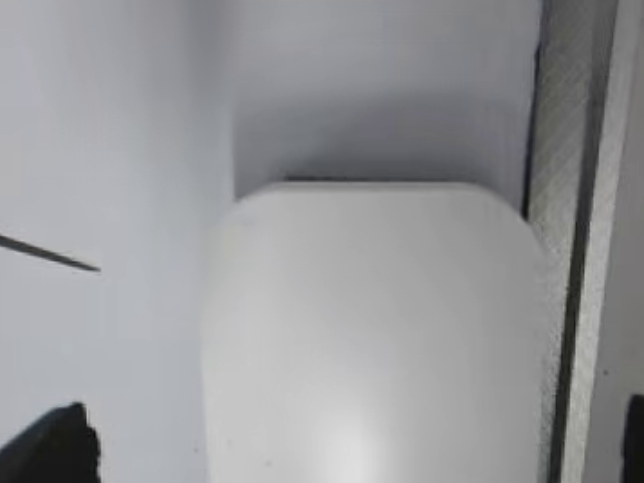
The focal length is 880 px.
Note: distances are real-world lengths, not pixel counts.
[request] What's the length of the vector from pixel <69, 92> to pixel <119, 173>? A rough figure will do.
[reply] 0.02 metres
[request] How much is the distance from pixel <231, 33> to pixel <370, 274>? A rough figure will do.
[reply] 0.05 metres
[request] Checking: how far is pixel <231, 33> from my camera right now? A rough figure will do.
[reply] 0.17 metres
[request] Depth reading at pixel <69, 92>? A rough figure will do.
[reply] 0.18 metres
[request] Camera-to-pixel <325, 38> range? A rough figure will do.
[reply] 0.17 metres
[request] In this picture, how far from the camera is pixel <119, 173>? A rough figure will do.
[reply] 0.18 metres
